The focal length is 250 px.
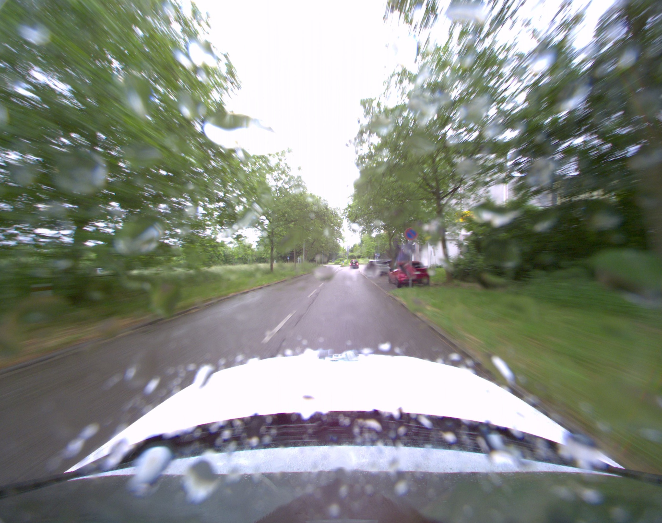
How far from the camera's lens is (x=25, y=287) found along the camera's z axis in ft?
21.7

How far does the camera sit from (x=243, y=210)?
2276cm

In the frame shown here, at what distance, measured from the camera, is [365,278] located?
20394 mm

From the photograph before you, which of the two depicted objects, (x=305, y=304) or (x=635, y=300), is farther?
(x=305, y=304)

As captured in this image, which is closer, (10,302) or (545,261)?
(10,302)

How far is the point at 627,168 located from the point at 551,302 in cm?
474

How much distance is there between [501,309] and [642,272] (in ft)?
20.1

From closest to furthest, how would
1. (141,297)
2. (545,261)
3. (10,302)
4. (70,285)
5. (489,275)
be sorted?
(10,302), (70,285), (141,297), (545,261), (489,275)

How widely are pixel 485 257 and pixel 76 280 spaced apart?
19.9 meters

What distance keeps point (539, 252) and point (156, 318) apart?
15.6 metres

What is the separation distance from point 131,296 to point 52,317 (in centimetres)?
362

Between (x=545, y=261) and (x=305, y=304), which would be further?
(x=545, y=261)

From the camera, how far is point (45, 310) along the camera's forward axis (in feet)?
19.5

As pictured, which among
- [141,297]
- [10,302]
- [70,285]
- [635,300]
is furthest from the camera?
[141,297]

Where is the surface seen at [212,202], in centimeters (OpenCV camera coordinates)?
(-682, -317, 1373)

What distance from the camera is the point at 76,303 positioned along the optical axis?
7.38 m

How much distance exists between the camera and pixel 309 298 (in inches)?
400

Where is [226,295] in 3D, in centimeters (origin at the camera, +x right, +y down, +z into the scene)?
(-478, 154, 1081)

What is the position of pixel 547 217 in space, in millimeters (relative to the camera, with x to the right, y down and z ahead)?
(9030, -1786, 10559)

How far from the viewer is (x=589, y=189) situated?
7.78 m

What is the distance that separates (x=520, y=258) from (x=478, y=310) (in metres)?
8.80

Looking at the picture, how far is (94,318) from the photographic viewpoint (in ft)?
20.6

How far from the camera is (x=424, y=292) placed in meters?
9.69
